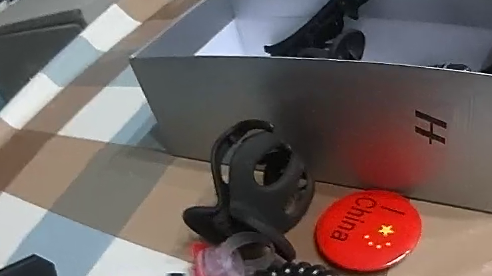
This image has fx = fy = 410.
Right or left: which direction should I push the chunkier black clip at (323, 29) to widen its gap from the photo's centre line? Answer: right
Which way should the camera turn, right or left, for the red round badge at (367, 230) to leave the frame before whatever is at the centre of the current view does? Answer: left
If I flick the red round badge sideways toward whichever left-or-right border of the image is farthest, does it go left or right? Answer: left
